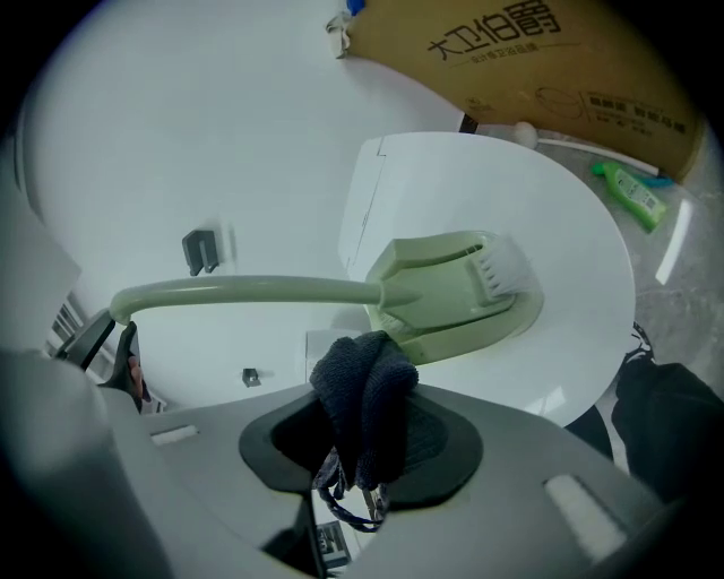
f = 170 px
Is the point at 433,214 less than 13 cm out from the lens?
No.
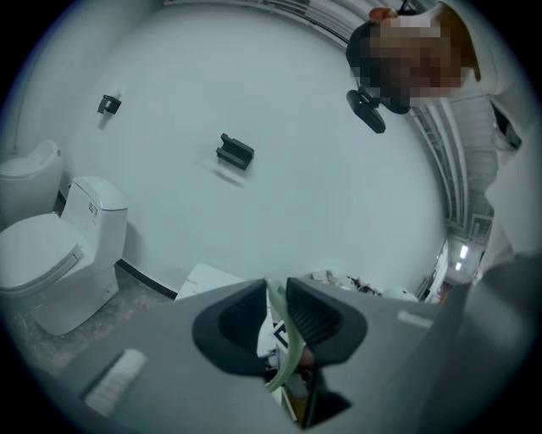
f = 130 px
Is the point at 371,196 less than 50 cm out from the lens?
No.
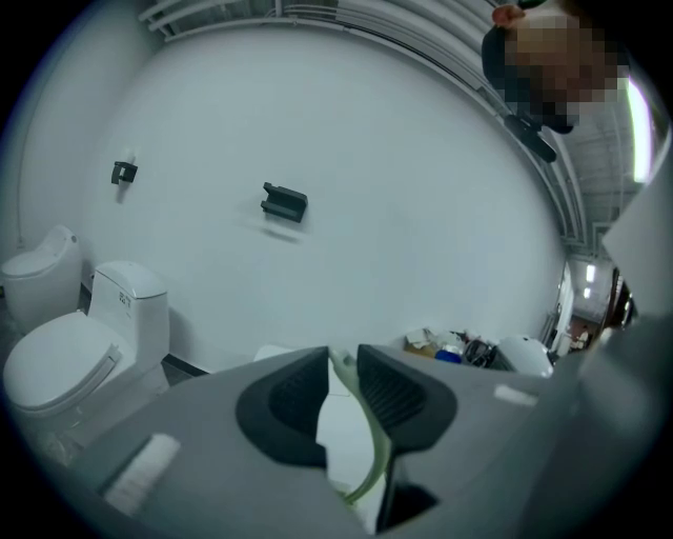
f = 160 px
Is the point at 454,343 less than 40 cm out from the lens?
No.
